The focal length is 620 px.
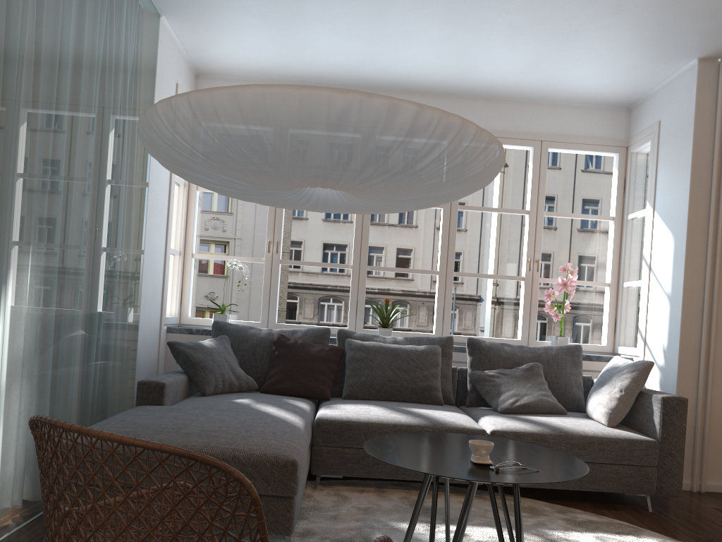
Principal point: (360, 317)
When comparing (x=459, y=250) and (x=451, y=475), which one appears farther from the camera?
(x=459, y=250)

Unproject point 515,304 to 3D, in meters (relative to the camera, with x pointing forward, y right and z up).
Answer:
(53.72, 13.27, 1.15)

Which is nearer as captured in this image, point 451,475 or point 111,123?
point 451,475

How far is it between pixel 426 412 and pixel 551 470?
151cm

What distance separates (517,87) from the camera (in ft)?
15.5

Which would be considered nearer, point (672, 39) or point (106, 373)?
point (106, 373)

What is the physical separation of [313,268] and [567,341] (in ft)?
188

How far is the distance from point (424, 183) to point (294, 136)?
0.56m

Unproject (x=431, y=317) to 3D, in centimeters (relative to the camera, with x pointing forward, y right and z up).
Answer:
(5828, 662, 7)

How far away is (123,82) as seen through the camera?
340 cm

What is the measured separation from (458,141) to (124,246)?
227cm

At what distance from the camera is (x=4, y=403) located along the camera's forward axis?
2.41 meters

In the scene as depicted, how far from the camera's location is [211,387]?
3.75 m

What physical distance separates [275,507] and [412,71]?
133 inches

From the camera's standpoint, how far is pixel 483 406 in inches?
165

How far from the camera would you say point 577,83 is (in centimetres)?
457

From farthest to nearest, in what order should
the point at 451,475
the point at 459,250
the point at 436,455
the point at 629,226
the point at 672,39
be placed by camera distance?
1. the point at 459,250
2. the point at 629,226
3. the point at 672,39
4. the point at 436,455
5. the point at 451,475

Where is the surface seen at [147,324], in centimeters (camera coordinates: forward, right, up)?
(409, -140, -4)

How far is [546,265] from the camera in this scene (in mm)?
52976

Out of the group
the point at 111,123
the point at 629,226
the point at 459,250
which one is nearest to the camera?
the point at 111,123

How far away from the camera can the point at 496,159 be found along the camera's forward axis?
2319mm

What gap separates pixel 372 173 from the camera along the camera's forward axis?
7.10 feet

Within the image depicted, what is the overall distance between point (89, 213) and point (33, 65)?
0.78 m
